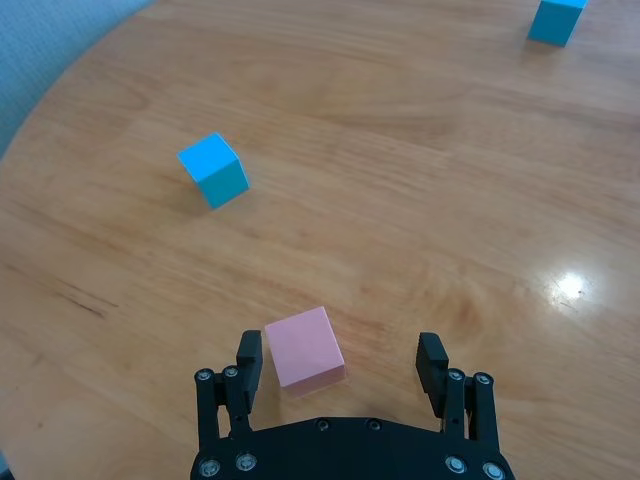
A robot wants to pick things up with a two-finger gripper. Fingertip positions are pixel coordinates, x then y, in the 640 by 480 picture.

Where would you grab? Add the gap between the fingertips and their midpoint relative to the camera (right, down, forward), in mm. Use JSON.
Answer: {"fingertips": [[260, 376], [358, 341]], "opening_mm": 53, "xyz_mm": [-3, 58, 199]}

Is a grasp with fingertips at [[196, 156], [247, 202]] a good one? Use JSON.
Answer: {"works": true}

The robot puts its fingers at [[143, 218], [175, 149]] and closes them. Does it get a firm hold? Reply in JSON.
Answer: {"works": false, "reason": "misses"}

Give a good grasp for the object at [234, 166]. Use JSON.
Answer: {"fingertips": [[184, 199], [251, 160]]}

